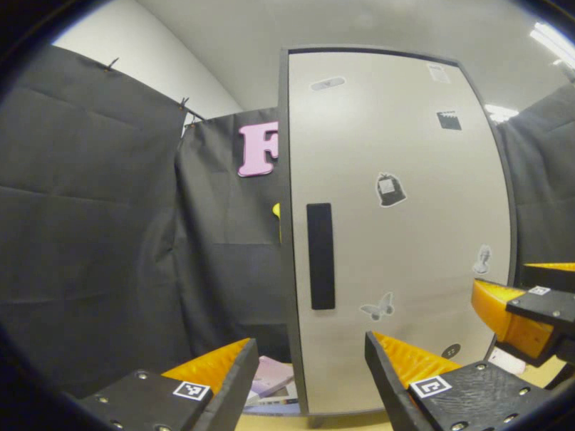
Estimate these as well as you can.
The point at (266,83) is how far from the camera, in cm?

243.9 cm

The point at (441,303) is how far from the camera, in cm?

27.2 cm

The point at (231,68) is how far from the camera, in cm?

206.6 cm

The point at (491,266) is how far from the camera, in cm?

26.2 cm

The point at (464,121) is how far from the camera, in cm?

28.6 cm

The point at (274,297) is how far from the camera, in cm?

91.0 cm

